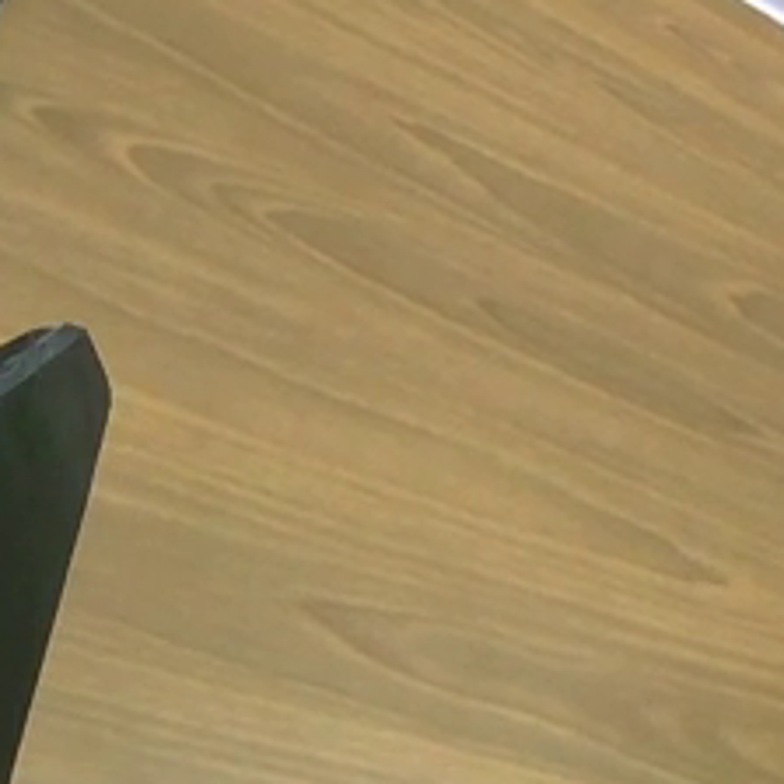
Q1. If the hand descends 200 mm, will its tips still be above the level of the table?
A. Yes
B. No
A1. A

